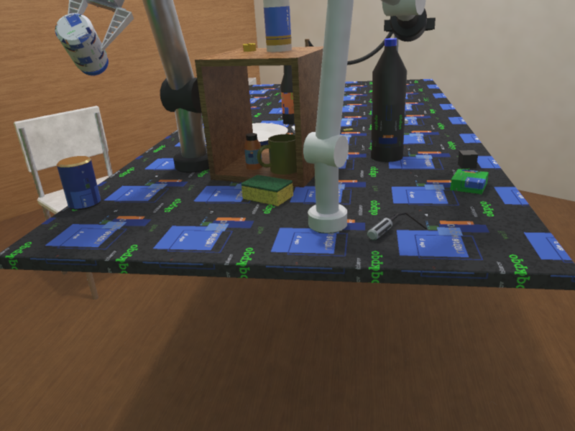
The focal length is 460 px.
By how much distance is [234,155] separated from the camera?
50.92 inches

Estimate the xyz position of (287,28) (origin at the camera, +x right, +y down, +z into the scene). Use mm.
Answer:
(-1, -457, 1135)

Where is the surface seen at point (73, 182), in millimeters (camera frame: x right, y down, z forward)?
(-482, -75, 1048)

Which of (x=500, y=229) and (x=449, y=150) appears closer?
(x=500, y=229)

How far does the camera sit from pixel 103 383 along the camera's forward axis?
1797mm

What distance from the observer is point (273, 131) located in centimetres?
160.8

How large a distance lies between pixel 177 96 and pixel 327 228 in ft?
1.916

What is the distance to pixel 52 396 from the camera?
5.745ft

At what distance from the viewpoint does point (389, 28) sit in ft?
3.468

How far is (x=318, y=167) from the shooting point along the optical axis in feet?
2.824

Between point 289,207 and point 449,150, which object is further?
point 449,150

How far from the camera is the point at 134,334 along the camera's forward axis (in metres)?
2.058

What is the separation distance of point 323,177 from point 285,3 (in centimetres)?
50.7

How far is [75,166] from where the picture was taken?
40.80 inches

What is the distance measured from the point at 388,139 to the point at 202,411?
1137 mm

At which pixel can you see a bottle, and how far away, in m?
(287, 96), 1.667 m

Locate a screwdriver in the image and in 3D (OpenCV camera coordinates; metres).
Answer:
(380, 228), at (0.173, 0.023, 0.862)

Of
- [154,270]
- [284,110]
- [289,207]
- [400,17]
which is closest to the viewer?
[154,270]

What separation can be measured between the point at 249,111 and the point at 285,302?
1.121 meters

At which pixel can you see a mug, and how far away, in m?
[280,154], 1.152 m
